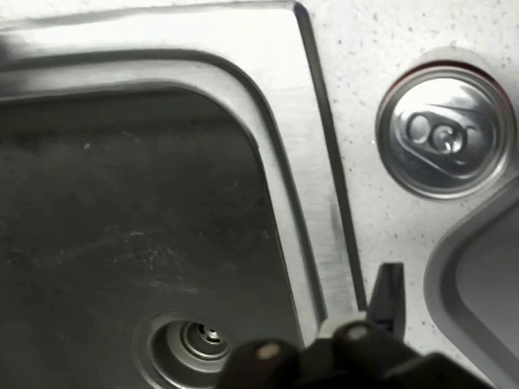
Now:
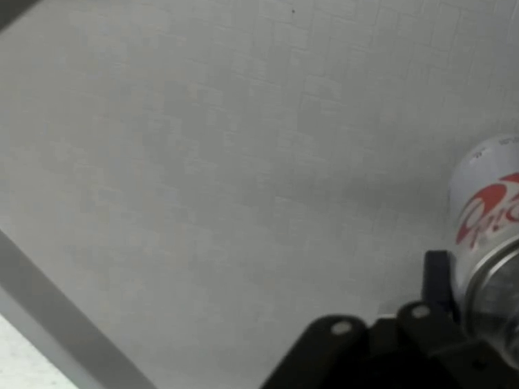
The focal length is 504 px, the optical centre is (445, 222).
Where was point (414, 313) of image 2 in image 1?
on the gripper
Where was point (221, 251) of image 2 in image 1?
out of view
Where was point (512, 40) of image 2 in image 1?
out of view
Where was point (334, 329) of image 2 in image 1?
on the gripper
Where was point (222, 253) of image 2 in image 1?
out of view
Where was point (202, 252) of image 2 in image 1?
out of view
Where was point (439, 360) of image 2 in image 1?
on the gripper
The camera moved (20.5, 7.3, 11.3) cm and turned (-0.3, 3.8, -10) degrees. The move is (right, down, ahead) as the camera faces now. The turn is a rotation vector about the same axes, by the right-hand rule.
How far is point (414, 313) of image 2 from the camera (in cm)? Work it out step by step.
Match in image 1: it moves with the camera, so can't triangulate
Depth ≈ 12.3 cm
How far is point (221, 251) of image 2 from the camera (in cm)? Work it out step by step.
Match in image 1: out of view, so can't triangulate
Depth ≈ 24.1 cm
